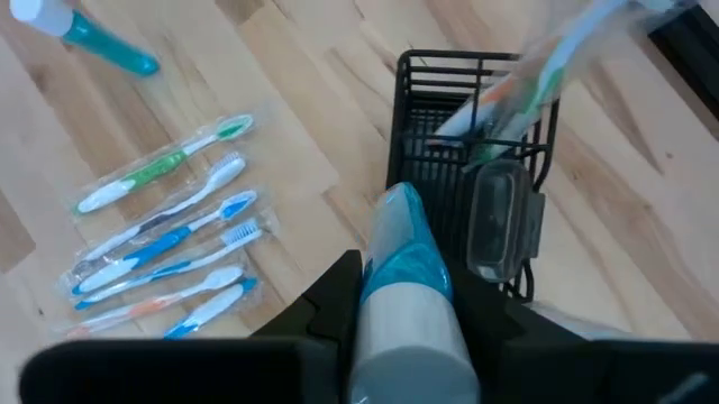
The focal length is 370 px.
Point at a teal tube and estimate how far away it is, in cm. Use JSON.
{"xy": [85, 35], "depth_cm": 24.3}
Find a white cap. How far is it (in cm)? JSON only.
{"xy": [56, 24], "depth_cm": 22.9}
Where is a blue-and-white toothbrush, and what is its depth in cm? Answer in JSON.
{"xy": [236, 203], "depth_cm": 28.4}
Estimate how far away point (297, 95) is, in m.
0.286
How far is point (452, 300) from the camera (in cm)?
7.9
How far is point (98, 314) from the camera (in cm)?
31.9
